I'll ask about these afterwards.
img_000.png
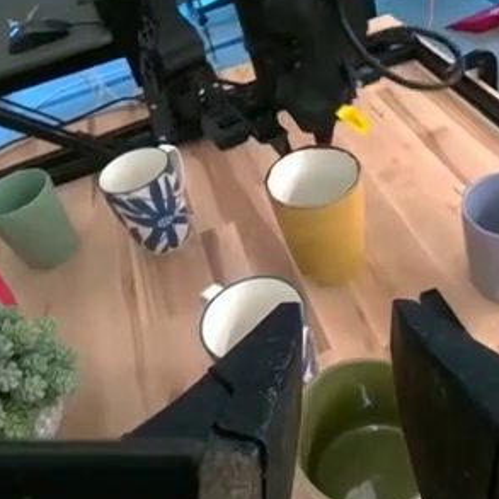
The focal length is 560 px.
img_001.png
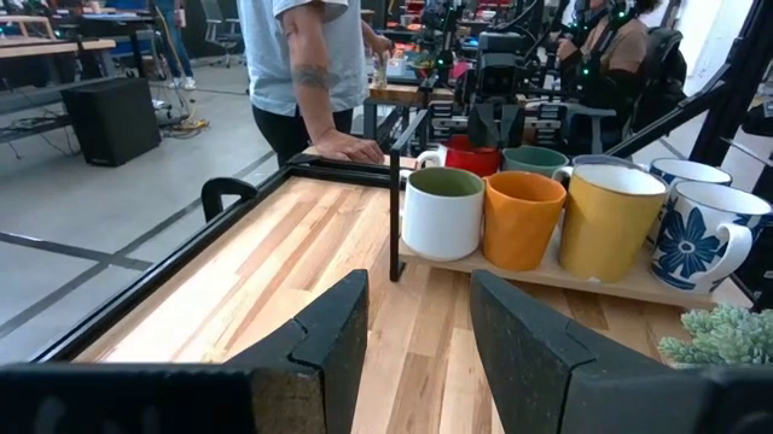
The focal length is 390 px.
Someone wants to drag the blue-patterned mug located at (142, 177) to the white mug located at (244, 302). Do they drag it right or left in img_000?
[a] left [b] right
b
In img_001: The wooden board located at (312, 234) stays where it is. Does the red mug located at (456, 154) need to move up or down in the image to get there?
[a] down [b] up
a
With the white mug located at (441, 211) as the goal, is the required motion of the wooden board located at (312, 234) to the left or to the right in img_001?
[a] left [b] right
b
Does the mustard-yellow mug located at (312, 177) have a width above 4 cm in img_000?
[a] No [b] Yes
b
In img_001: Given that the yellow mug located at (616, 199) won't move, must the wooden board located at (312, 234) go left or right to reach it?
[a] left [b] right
b
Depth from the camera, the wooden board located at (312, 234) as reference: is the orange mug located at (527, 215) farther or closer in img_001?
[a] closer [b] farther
a
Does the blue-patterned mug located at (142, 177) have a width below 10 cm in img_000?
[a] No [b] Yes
b
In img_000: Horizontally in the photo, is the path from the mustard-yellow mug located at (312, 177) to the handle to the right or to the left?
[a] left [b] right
a
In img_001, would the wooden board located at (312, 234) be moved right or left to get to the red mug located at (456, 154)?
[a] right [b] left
a
